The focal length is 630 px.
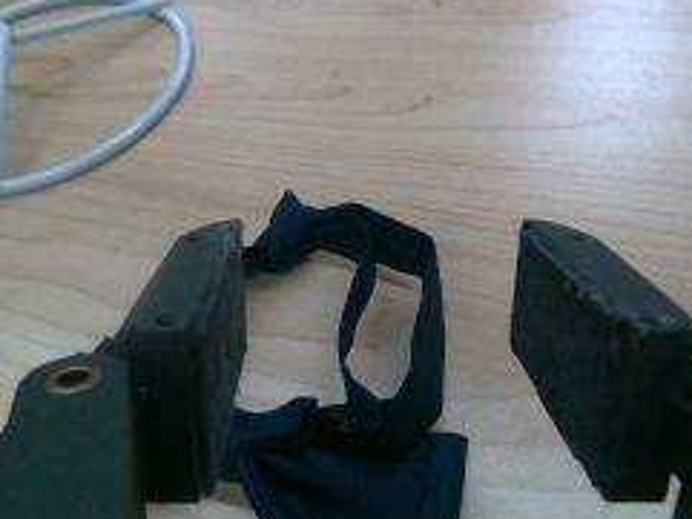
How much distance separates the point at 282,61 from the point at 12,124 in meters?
0.12

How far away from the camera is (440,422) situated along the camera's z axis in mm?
166

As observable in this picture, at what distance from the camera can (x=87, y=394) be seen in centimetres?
6.6

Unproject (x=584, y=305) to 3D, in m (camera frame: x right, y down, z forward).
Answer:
(0.031, 0.006, 0.081)

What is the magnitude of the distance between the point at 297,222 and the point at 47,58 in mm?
176

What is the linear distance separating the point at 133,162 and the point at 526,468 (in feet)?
0.57

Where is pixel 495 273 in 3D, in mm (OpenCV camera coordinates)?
(45, 4, 191)

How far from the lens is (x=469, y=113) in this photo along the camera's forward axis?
23.2 centimetres

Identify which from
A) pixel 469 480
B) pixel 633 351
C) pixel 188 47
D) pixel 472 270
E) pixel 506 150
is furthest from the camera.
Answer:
pixel 188 47

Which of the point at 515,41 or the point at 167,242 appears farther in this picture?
the point at 515,41

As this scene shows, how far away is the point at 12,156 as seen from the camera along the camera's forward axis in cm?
24.6

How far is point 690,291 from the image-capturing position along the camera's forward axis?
18.1 cm

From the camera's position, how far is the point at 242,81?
10.14 inches

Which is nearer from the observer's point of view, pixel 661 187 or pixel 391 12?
pixel 661 187

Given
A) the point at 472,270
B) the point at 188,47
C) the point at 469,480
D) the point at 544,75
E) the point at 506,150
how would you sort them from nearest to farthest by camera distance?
the point at 469,480 < the point at 472,270 < the point at 506,150 < the point at 544,75 < the point at 188,47

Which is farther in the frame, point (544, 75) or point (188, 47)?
point (188, 47)

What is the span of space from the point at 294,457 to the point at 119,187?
0.430ft

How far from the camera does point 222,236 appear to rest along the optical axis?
0.10 m

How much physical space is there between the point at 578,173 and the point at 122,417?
0.602ft

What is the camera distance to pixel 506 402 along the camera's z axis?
0.548 feet

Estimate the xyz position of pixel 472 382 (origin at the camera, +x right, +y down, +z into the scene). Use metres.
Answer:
(0.034, 0.033, 0.171)

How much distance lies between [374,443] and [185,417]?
81 millimetres

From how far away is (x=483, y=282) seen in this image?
18.9 cm
